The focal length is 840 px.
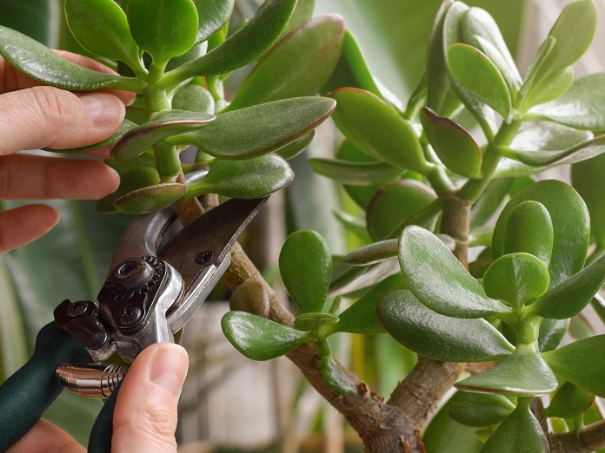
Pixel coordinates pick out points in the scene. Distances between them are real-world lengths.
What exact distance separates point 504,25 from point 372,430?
531mm

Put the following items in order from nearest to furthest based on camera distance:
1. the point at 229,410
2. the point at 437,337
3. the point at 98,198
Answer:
the point at 437,337 < the point at 98,198 < the point at 229,410

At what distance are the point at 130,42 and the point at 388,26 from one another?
0.50 meters

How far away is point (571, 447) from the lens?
15.7 inches

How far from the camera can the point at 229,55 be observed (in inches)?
15.2

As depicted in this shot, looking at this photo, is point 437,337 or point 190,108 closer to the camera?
point 437,337

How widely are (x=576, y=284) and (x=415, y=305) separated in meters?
0.07

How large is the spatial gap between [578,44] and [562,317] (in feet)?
0.44

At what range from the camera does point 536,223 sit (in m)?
0.36

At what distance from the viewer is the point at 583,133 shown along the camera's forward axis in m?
0.44

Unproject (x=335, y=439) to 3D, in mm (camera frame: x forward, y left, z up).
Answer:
(1079, -43, -276)

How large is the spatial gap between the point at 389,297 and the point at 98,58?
8.9 inches

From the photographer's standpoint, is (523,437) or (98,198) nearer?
(523,437)

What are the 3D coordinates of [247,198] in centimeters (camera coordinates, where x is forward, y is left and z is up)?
(41, 3, 1)

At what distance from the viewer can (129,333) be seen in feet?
1.30

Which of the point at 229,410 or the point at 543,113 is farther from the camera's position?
the point at 229,410

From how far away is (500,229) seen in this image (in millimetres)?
387

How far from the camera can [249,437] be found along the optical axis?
1.67m

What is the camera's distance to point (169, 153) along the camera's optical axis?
1.35 feet

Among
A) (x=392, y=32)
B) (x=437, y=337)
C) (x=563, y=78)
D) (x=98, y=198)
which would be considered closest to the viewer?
(x=437, y=337)

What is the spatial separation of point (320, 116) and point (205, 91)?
105mm

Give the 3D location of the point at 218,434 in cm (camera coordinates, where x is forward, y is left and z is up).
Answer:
(170, 17, -43)

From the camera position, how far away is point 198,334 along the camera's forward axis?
4.74 feet
